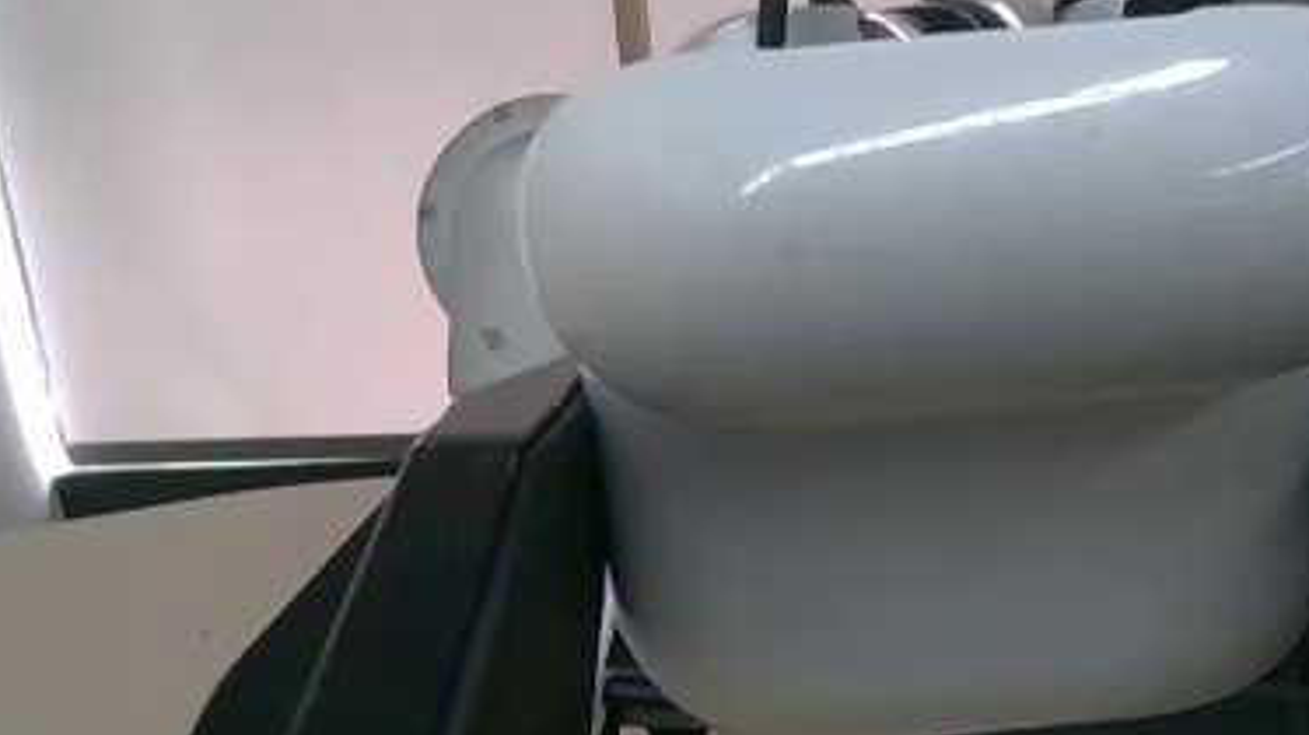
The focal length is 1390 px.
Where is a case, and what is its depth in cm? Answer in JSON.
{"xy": [967, 358], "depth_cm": 7.7}
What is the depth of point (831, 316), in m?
0.075
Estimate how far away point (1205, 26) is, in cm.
8.0
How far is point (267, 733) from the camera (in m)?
0.064
